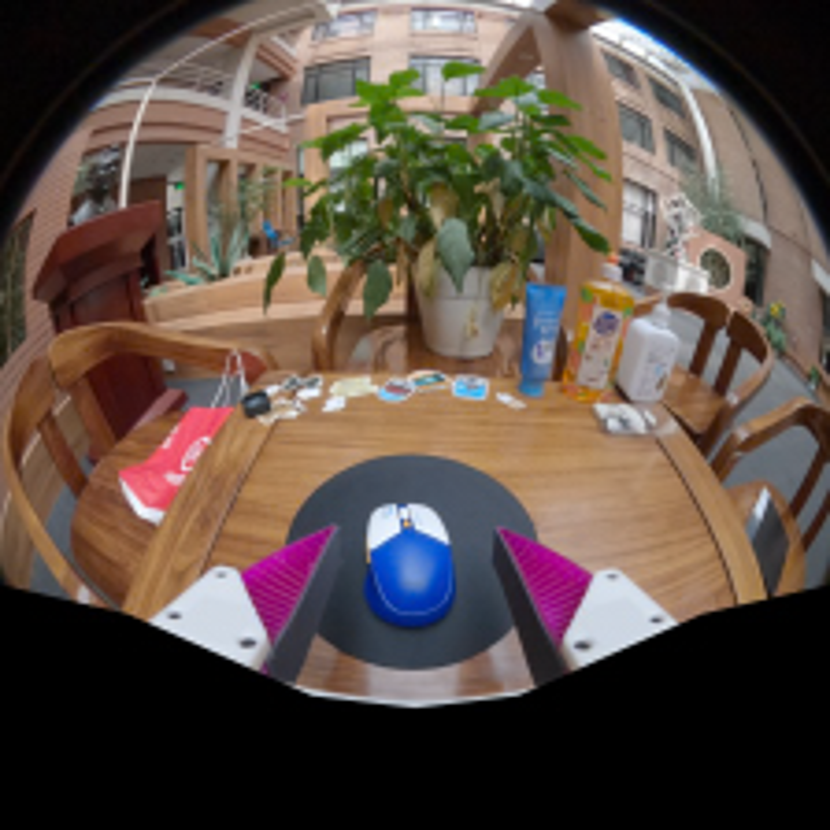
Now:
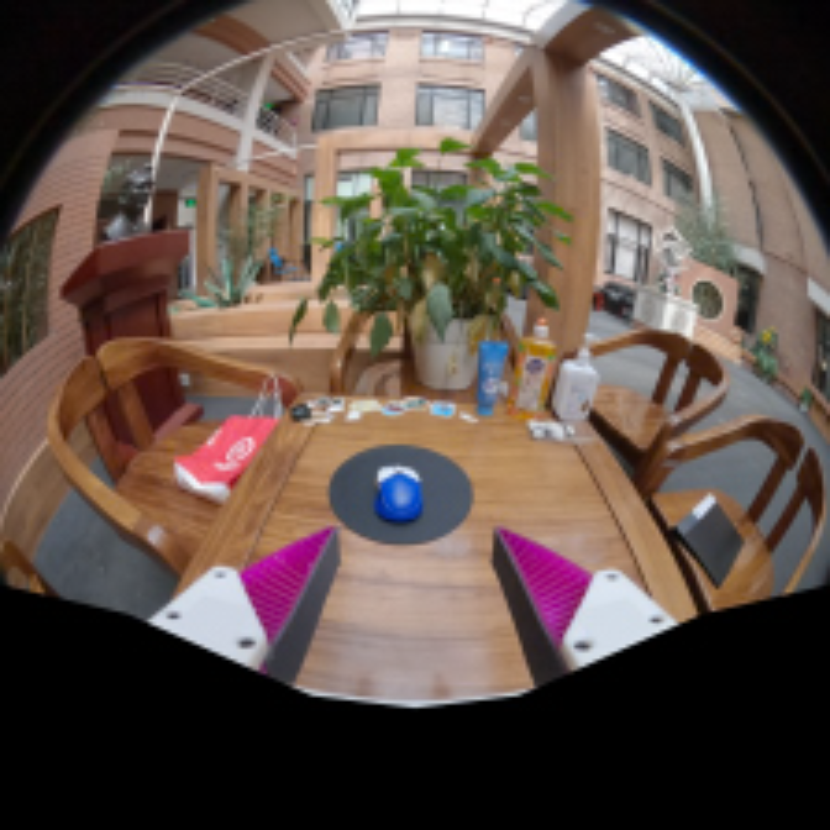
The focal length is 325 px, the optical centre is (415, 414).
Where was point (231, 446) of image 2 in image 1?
[187, 448]
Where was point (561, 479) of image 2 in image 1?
[656, 500]
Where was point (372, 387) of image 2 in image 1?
[372, 357]
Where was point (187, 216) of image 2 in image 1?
[176, 199]
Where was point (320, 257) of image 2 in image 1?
hidden
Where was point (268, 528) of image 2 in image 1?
hidden
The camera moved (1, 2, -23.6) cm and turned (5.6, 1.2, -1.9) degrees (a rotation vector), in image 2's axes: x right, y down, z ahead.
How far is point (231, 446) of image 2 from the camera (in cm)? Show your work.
Match in image 1: (187, 448)
Lens distortion: too large to triangulate
Estimated depth ≈ 74.8 cm
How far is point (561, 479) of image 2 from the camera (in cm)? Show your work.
Match in image 1: (656, 500)
Lens distortion: too large to triangulate
Estimated depth ≈ 50.5 cm
